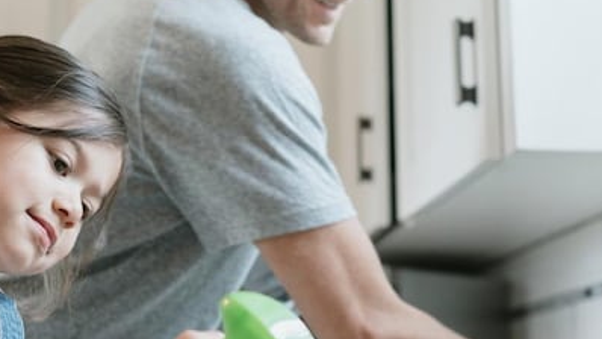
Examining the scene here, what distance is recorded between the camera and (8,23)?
2671 mm

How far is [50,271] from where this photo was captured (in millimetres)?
861

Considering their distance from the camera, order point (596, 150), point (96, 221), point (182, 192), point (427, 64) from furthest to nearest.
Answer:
1. point (427, 64)
2. point (596, 150)
3. point (182, 192)
4. point (96, 221)

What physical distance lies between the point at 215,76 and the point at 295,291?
22 centimetres

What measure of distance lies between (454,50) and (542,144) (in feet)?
0.77

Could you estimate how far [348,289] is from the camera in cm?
123

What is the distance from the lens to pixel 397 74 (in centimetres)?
218

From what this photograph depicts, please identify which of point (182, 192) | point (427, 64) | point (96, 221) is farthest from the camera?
point (427, 64)

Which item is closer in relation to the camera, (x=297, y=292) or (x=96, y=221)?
(x=96, y=221)

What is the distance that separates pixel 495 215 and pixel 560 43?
50cm

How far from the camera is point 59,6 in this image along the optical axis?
8.87 ft

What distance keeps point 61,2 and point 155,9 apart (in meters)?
1.53

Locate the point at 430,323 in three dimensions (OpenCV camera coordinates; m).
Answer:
(0.13, 0.15, 1.29)

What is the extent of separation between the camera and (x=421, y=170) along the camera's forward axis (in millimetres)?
1948

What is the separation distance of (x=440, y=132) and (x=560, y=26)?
322 millimetres

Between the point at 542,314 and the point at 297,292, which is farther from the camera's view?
the point at 542,314

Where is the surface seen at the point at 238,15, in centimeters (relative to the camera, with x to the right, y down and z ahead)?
(-6, -15, 126)

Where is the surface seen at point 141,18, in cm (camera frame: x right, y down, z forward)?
(-15, -14, 123)

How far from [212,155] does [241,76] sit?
0.08 meters

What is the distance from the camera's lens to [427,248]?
7.72ft

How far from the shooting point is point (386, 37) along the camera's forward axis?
7.39ft

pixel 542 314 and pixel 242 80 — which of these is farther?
pixel 542 314

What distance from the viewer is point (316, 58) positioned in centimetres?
276
